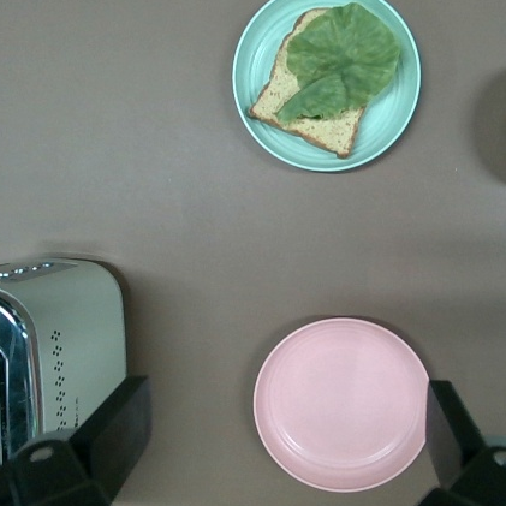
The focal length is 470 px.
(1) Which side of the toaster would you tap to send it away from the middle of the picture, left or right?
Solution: Right.
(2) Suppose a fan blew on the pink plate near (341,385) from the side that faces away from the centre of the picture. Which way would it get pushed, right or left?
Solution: Left.
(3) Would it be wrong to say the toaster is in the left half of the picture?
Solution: No.
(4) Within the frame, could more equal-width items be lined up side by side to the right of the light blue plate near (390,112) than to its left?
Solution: No.
